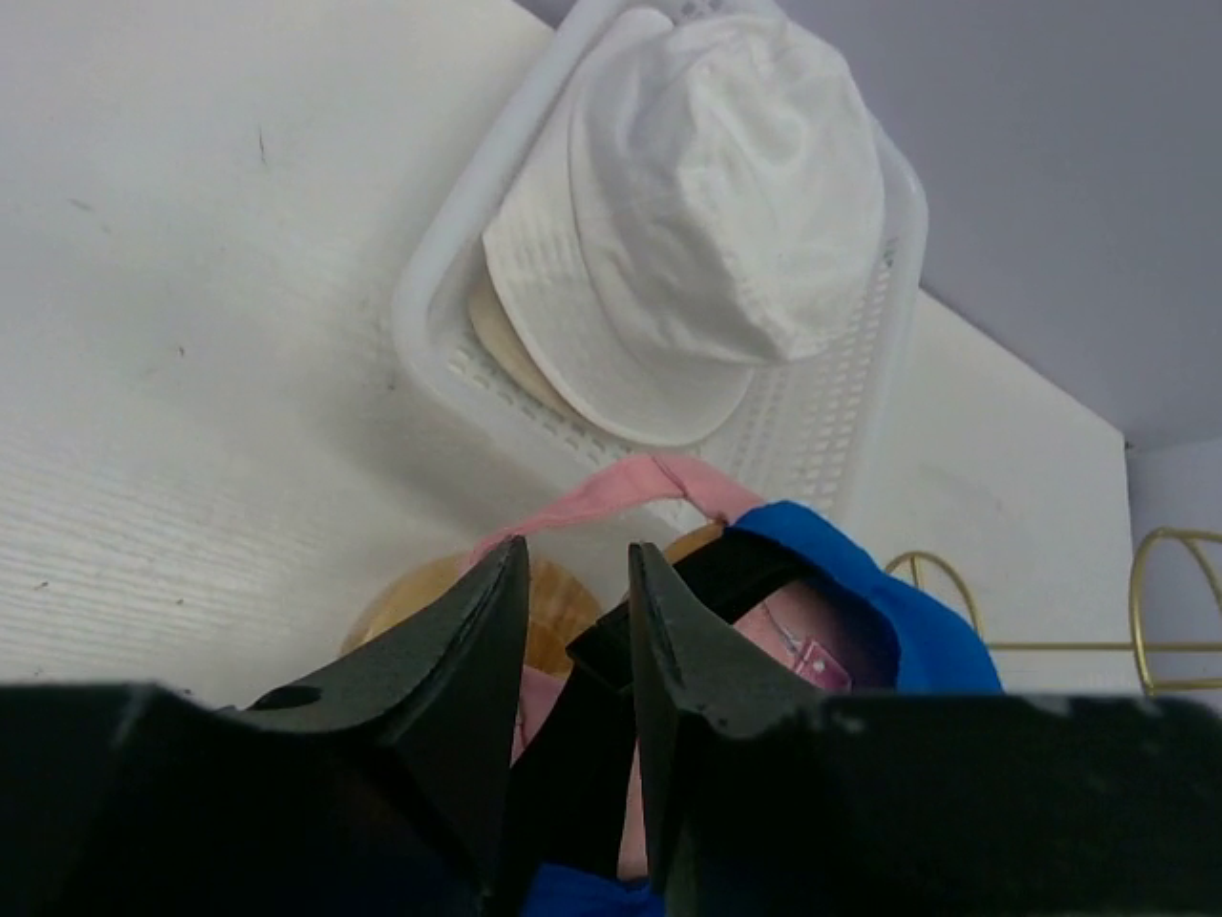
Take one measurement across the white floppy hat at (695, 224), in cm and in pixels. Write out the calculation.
True size ≈ 18.0 cm
Edge pixels: (540, 137), (853, 313)
Size in pixels = √((853 − 540)² + (313 − 137)²) = 359 px
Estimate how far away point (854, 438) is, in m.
0.44
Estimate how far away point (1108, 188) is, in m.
0.54
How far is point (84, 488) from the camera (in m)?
0.30
